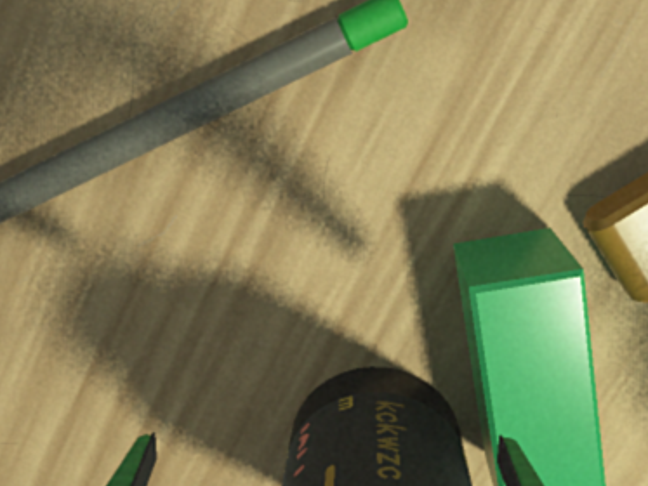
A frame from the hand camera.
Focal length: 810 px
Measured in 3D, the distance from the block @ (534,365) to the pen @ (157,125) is 10.4 cm.
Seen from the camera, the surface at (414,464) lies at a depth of 17.5 cm.
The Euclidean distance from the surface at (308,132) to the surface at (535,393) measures 8.3 cm.
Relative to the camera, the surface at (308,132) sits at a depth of 20.1 cm.
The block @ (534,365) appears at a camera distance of 17.9 cm.
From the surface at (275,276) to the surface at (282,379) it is 3.0 cm.
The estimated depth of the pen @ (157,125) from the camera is 19.3 cm.
